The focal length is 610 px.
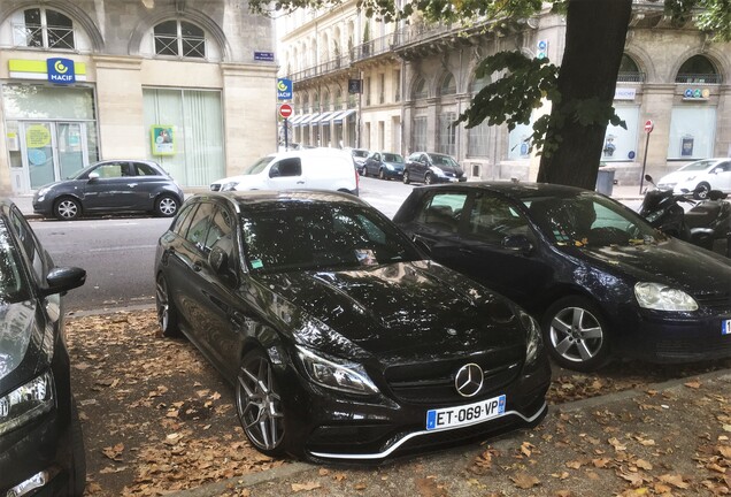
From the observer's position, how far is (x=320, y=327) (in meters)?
3.54

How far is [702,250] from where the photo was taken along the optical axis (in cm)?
571

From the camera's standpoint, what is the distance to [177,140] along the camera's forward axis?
73.6ft

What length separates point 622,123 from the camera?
7.14 m

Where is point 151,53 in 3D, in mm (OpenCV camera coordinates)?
(-7519, -6834, 21406)

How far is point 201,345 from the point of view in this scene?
482cm

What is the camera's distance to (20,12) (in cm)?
1953

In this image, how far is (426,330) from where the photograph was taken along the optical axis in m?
3.57

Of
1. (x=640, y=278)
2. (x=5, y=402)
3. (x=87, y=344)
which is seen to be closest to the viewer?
(x=5, y=402)

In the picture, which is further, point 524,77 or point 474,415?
point 524,77

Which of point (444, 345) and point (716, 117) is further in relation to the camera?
point (716, 117)

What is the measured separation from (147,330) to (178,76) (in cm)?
1762

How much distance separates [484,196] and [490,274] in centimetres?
83

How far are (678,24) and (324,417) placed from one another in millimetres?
10318

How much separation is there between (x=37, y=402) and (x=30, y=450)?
21 cm

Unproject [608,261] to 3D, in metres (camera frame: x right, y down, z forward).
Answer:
(1.98, 0.11, 4.98)

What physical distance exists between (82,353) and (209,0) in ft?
62.8

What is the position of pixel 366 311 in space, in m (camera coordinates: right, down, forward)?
(0.00, 0.38, 3.73)

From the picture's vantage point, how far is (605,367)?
17.1 ft

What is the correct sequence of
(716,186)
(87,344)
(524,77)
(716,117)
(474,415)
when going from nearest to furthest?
(474,415) → (87,344) → (524,77) → (716,186) → (716,117)

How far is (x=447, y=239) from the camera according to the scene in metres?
6.34

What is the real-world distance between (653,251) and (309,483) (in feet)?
11.9

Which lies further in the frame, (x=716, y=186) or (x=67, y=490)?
(x=716, y=186)
